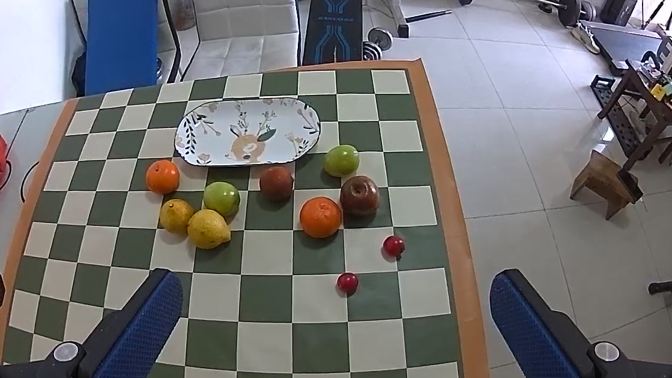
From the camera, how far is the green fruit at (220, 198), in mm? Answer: 558 mm.
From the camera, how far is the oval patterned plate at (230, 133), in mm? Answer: 680 mm.
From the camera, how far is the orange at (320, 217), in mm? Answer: 543 mm.
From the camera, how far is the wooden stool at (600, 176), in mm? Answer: 1266 mm.
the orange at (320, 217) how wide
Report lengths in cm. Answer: 6.3 cm.
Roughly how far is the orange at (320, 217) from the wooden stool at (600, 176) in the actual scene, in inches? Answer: 53.0 in.
